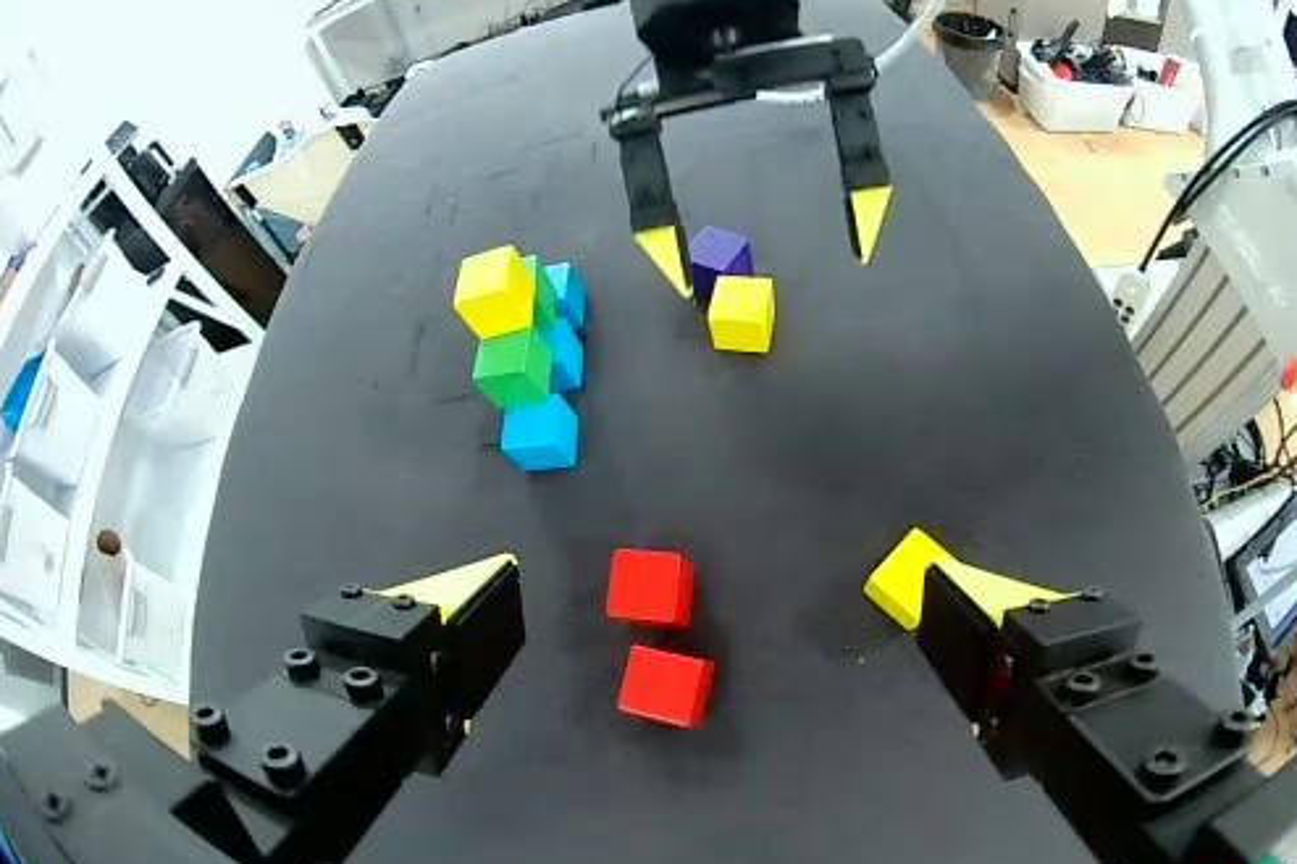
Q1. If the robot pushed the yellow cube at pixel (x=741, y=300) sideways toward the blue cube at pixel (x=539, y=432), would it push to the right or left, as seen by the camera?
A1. left

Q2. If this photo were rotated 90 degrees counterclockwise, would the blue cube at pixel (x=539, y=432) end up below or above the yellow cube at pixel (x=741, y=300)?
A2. below

